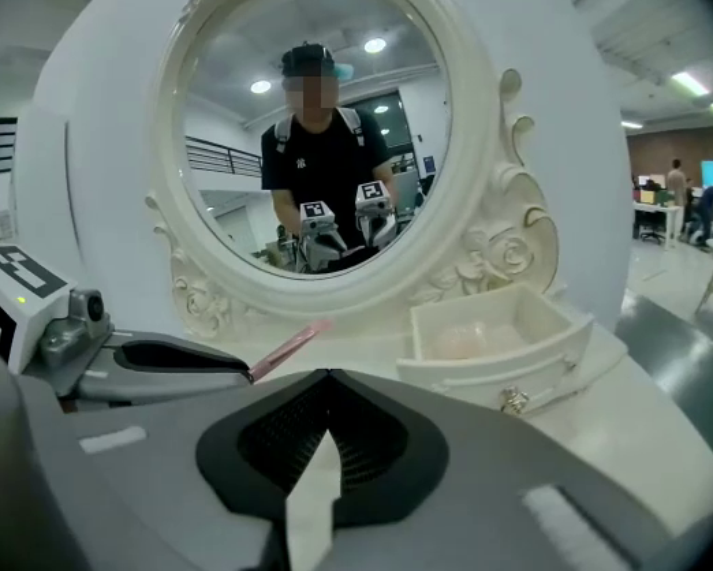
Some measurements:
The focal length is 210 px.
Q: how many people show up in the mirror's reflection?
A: just one
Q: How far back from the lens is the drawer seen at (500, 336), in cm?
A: approximately 22.2 cm
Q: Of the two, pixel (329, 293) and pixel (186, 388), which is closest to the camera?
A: pixel (186, 388)
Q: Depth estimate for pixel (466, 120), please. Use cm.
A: approximately 18.4 cm
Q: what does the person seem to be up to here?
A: they seem to be using two hand-held grippers to handle small items at a white vanity table.
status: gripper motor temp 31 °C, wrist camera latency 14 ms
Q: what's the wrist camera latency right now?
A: the wrist camera latency is 14 ms.
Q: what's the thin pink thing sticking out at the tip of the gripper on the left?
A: a slim pink stick-like item
